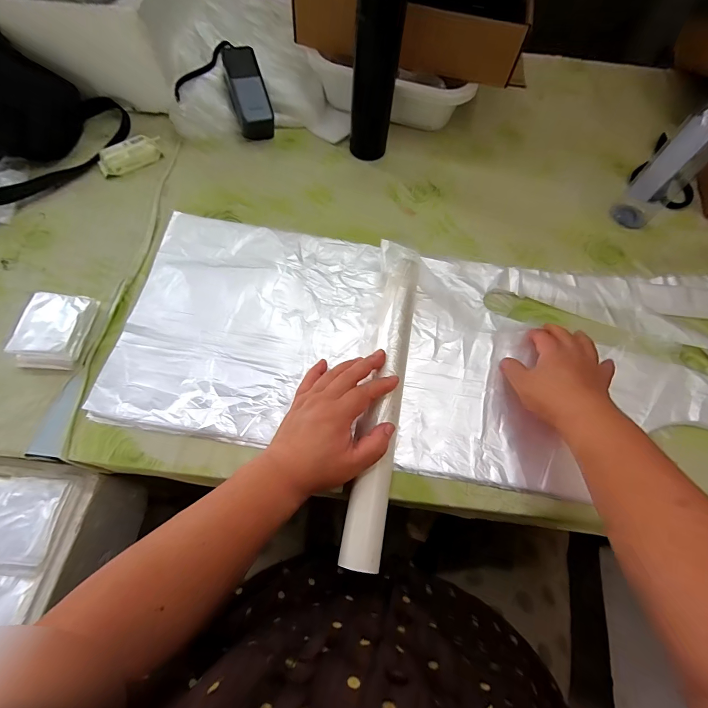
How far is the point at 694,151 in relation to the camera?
47.5cm

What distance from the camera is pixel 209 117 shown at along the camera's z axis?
59.3 cm

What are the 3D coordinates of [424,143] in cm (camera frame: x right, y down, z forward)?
(12.6, -37.8, 64.1)

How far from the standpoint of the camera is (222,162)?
58.2cm

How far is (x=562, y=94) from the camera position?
71.9 centimetres

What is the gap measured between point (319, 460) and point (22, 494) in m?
0.361

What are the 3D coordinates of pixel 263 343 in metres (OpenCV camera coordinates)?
(-0.115, -0.013, 0.457)

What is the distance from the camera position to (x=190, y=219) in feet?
1.731

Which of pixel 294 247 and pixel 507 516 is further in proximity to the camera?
pixel 294 247

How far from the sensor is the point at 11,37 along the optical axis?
537 mm

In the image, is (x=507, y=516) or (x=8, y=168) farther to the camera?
(x=8, y=168)

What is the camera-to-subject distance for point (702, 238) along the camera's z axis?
563 millimetres

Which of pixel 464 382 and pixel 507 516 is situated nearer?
pixel 507 516

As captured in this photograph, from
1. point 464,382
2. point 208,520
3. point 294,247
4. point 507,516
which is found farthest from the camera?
point 294,247

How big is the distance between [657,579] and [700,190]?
0.643 meters

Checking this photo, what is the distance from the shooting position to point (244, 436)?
0.409 m

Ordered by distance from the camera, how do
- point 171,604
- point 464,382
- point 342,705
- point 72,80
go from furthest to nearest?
point 72,80
point 464,382
point 171,604
point 342,705

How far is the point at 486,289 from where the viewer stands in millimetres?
500

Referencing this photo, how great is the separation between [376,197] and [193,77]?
1.208ft

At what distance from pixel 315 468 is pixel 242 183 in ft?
1.534

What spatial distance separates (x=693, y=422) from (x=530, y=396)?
0.225 metres

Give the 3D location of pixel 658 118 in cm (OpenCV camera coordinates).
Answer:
(59.0, -45.7, 69.6)

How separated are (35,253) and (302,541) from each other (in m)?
0.549
